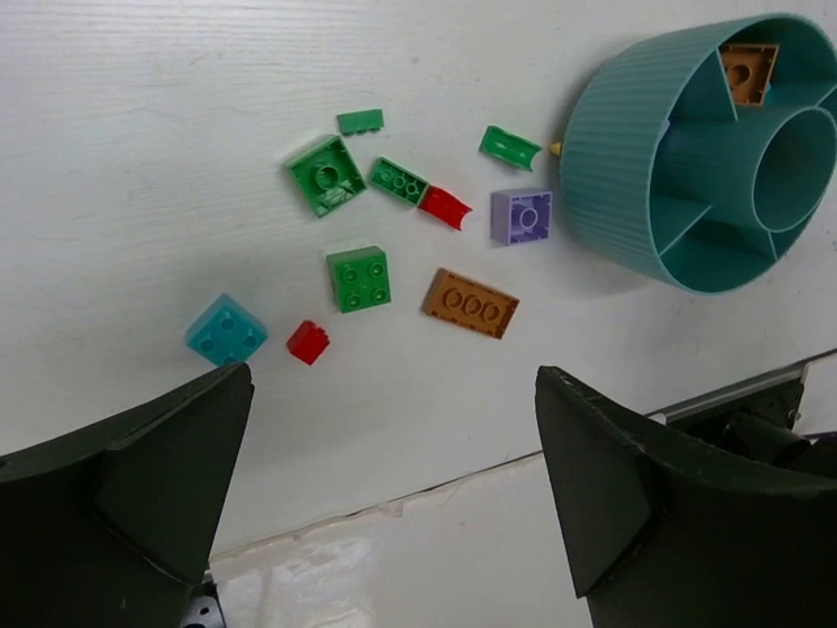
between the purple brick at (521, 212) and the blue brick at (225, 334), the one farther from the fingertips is the purple brick.
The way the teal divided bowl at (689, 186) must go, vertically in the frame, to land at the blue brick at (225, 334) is down.
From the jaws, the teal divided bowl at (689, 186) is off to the right as seen in the photo.
